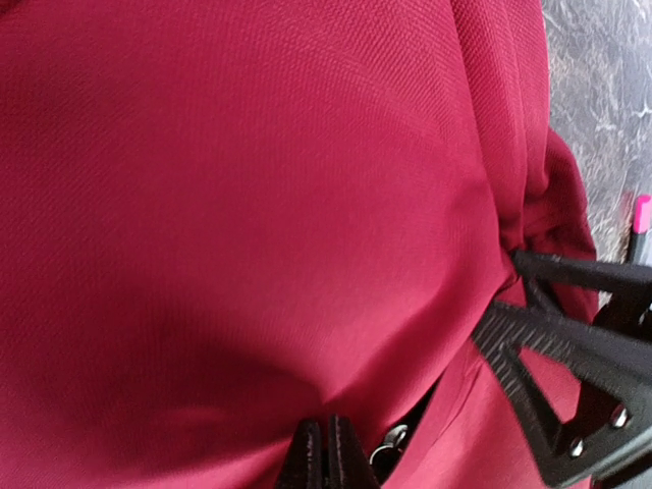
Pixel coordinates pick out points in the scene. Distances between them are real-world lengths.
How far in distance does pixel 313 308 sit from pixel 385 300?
0.023m

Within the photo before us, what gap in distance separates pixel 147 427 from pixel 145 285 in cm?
3.5

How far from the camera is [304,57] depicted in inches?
2.43

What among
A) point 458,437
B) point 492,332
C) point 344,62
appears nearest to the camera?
point 344,62

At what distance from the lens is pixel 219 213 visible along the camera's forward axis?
0.065 m

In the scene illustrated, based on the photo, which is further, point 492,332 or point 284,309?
point 492,332

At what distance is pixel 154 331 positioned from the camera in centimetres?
6.4

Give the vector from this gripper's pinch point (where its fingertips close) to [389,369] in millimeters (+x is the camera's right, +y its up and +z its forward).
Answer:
(19, 18, 5)

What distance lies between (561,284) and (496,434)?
0.269 feet

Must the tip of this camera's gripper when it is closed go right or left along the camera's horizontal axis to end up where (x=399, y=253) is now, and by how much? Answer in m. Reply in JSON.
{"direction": "right", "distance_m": 0.020}

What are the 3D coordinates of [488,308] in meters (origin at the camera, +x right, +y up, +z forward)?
(0.060, -0.022, 0.110)

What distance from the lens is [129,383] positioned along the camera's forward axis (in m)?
0.063

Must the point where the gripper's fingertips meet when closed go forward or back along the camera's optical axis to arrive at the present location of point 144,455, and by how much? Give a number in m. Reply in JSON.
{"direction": "back", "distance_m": 0.026}

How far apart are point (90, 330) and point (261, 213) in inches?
1.64

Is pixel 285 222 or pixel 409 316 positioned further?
pixel 409 316

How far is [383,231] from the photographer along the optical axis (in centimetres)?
8.7

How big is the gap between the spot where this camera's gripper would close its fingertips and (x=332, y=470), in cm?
2.6

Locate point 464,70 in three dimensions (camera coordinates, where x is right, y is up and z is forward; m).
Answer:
(0.039, 0.046, 0.079)

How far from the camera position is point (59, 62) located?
42 millimetres

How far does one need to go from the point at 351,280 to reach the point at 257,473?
63 millimetres

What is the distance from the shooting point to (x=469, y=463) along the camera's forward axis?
0.147 meters

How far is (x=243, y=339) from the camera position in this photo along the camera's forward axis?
2.97 inches

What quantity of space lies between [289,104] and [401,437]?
3.88 inches

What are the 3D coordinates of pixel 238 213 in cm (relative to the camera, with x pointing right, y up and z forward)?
(-1.5, 0.6, 6.7)

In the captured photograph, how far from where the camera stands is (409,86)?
75 mm

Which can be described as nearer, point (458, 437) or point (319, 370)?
point (319, 370)

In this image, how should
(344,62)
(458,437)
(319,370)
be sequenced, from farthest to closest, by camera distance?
1. (458,437)
2. (319,370)
3. (344,62)
